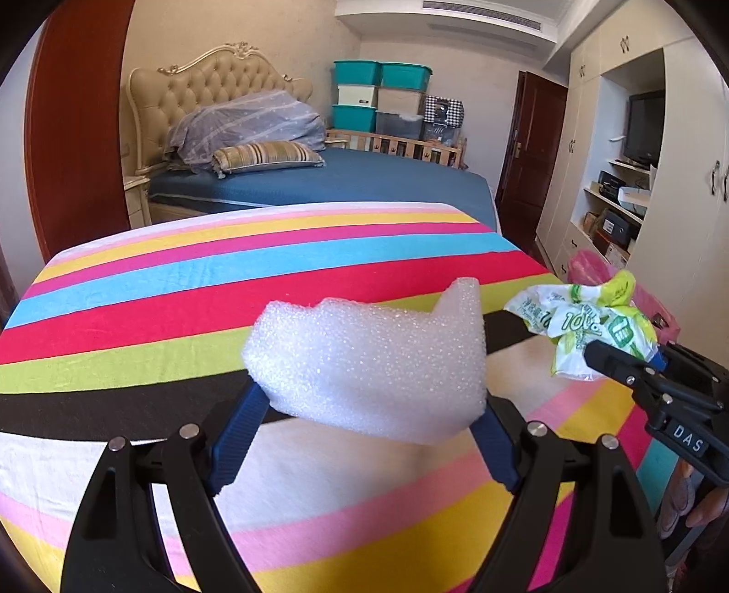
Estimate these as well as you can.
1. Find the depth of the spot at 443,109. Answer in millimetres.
2604 millimetres.
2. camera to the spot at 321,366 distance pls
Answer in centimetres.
8.5 centimetres.
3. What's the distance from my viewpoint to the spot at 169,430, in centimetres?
12.7 centimetres.
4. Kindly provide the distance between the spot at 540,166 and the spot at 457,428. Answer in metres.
4.098 metres.
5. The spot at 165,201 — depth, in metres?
1.309 metres.
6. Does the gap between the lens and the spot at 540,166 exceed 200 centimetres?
Yes.
